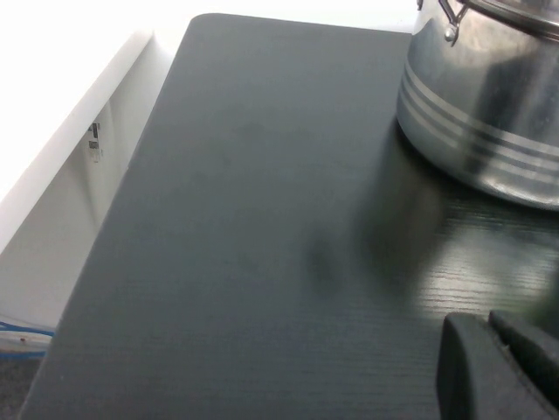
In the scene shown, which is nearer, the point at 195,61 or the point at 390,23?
the point at 195,61

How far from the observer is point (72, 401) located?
21.6 cm

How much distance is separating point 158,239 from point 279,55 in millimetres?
273

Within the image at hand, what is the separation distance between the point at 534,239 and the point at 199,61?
0.30 meters

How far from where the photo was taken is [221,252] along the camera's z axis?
0.29m

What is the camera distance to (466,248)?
1.072 feet

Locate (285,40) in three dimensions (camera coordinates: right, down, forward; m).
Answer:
(0.009, -0.179, 0.526)

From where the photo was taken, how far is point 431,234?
1.087ft

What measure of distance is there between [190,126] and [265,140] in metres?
0.06

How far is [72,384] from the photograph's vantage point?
0.728 ft

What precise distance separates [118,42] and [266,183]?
0.957 feet

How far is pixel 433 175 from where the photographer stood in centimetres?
38.2

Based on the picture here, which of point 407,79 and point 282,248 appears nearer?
point 282,248

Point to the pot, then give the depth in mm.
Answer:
(489, 114), 326 mm

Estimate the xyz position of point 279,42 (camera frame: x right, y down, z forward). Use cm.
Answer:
(0.3, -17.5, 52.0)

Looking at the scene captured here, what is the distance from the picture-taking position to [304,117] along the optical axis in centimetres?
41.8

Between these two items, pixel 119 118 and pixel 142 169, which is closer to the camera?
pixel 142 169

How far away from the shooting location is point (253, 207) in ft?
1.07
